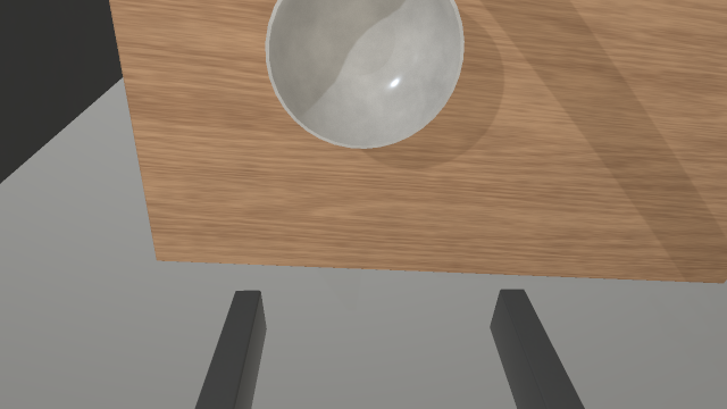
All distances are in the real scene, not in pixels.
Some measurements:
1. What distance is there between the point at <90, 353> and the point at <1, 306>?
About 41.4 cm.
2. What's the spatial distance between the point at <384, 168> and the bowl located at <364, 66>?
12.4 cm
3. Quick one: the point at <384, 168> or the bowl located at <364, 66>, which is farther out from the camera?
That would be the point at <384, 168>.
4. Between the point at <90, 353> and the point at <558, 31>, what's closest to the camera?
The point at <558, 31>, by the look of it.
